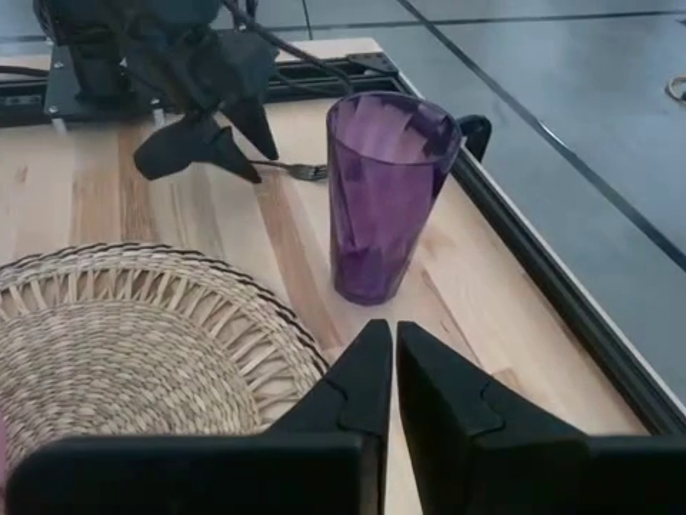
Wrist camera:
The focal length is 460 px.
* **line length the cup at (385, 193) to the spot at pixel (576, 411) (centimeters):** 21.6
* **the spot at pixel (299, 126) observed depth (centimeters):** 56.7
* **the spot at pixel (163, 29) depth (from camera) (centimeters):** 36.8
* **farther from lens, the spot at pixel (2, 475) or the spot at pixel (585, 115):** spot at pixel (585, 115)
